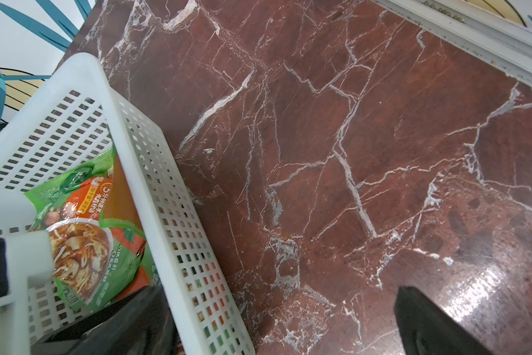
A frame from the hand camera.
Moving straight along its axis, the tool tip reaches the level of the white basket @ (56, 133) after 19 cm.
The left-right offset of the white basket with respect to the end effector is 25 cm to the left.
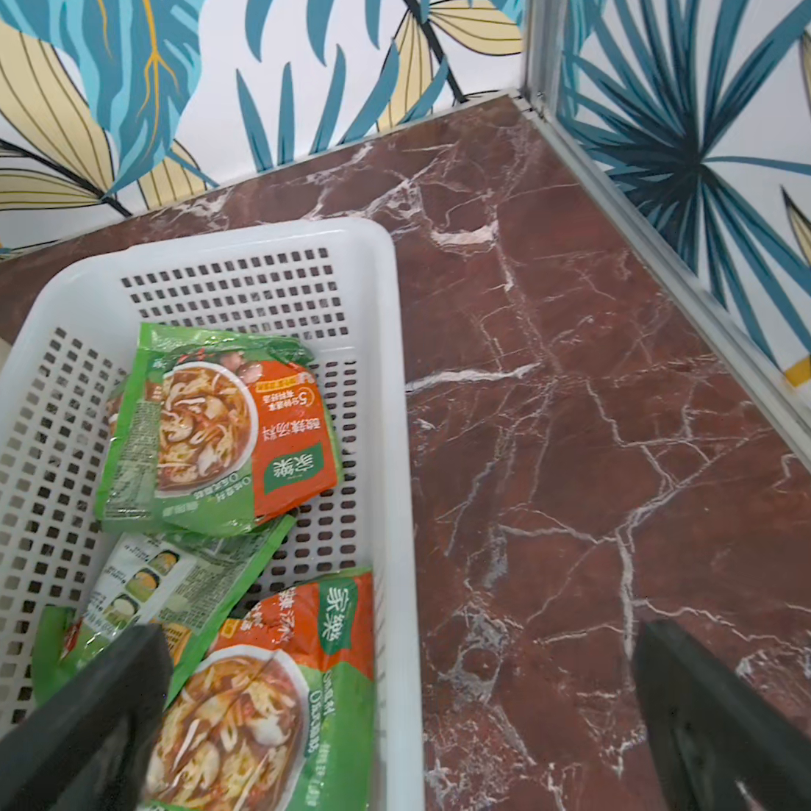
Moving straight along its axis, the tool tip reaches the level of the bag @ (220, 441) after 24 cm.
The left-right offset of the bright green packet @ (176, 579) with respect to the end effector is 15 cm to the left.
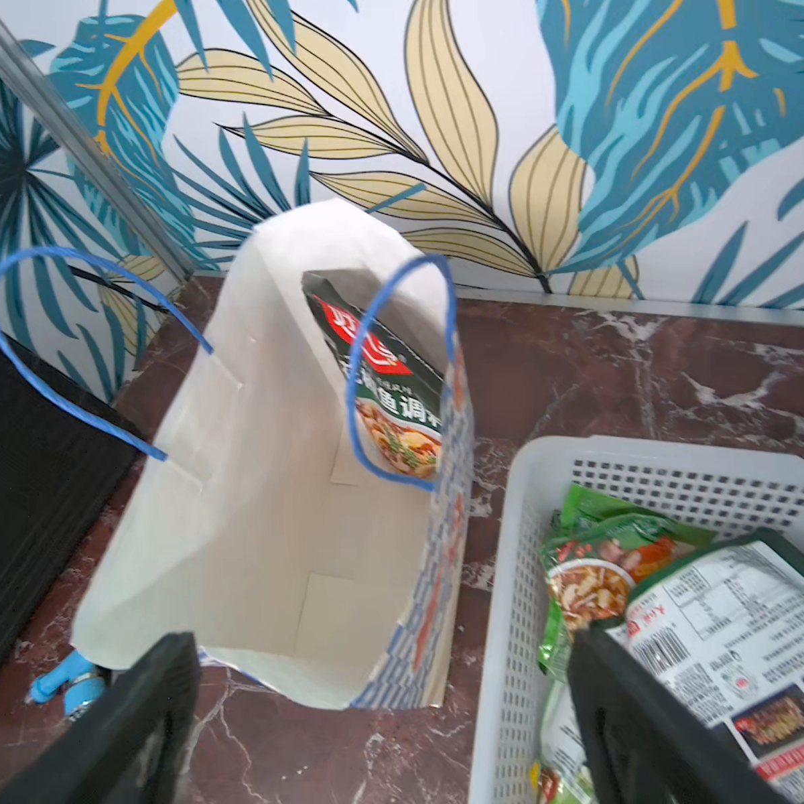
Moving straight along its axis, the tool tip reaches the level of the bag @ (305, 604) after 27 cm.
The left-right offset of the bag @ (305, 604) with respect to the end effector is 8 cm to the left.
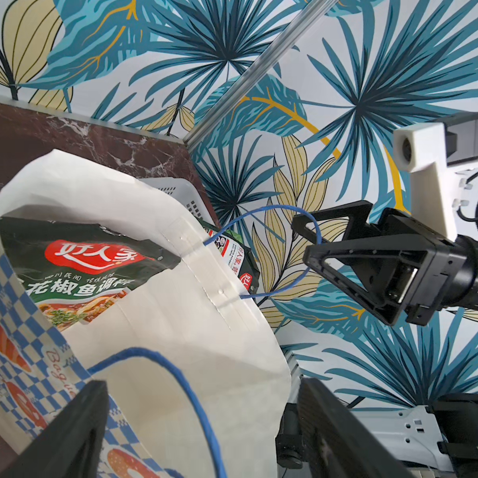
Moving straight along its axis, the tool tip reaches the level of the checkered paper bag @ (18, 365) after 7 cm.
The left-right offset of the checkered paper bag with respect to the end effector is 14 cm to the left.
